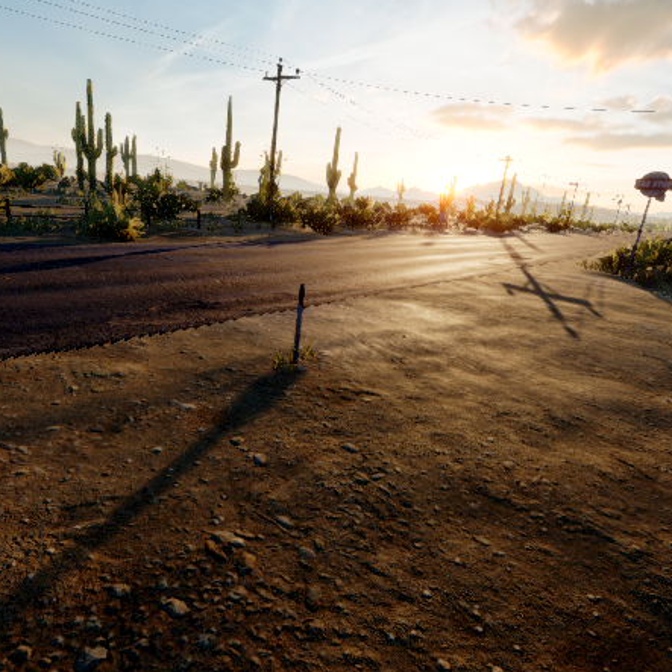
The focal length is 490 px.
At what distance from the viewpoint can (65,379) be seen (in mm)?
5238

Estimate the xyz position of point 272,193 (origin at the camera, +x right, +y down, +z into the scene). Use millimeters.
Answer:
(-2908, -6383, 22141)

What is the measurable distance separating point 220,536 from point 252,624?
72 cm

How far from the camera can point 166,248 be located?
15.5 meters

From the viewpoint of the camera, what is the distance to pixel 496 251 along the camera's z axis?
2862 cm

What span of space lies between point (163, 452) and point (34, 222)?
594 inches

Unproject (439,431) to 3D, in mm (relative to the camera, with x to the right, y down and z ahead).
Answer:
(1124, 1059, 5326)

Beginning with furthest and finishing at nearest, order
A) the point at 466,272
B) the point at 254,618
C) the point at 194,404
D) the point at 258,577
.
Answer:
the point at 466,272, the point at 194,404, the point at 258,577, the point at 254,618

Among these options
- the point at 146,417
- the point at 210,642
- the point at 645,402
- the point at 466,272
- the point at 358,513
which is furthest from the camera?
the point at 466,272

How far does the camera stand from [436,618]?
9.64ft

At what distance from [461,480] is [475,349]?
441cm

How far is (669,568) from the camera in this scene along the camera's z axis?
3.72m

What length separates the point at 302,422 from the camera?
5.10m

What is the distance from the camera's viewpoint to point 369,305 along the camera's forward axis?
35.7 ft

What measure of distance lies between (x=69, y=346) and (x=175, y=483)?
322 centimetres

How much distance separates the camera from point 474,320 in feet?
35.5

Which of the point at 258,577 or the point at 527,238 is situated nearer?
the point at 258,577

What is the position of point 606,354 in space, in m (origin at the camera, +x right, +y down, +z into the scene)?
(5.17, 0.37, 9.51)

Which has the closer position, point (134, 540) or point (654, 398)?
point (134, 540)

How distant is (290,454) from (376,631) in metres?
1.90

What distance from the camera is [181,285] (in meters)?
10.2

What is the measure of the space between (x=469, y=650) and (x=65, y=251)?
13.6 m

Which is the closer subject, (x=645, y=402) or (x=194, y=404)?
(x=194, y=404)
